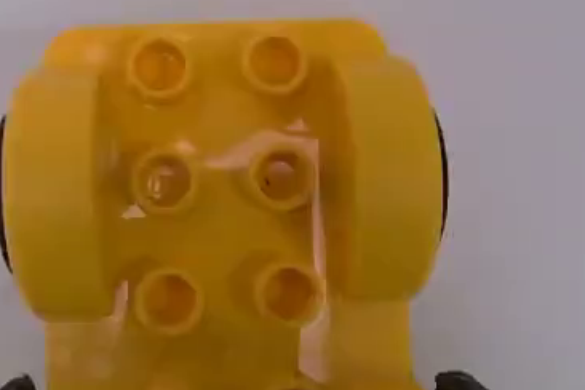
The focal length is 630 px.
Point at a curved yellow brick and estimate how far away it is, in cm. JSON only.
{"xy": [51, 216], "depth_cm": 6.7}
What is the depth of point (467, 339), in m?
0.123
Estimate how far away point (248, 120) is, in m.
0.079
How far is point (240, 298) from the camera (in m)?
0.078
